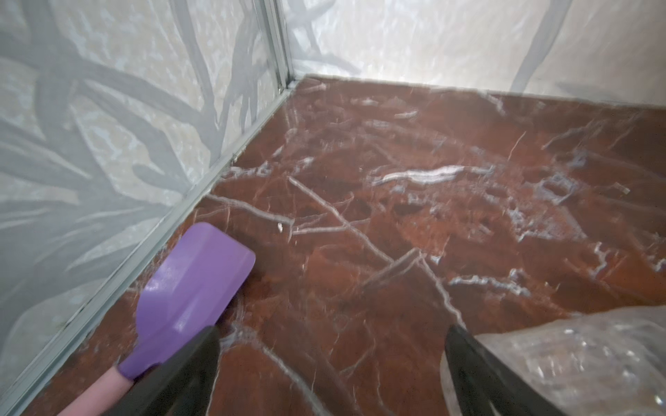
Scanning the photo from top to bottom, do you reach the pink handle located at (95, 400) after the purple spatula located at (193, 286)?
yes
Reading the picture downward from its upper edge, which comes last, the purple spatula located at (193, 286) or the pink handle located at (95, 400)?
the pink handle
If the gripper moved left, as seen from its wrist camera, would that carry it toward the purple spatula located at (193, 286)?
yes
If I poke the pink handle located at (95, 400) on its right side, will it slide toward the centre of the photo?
no
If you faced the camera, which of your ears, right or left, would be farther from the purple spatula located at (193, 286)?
left
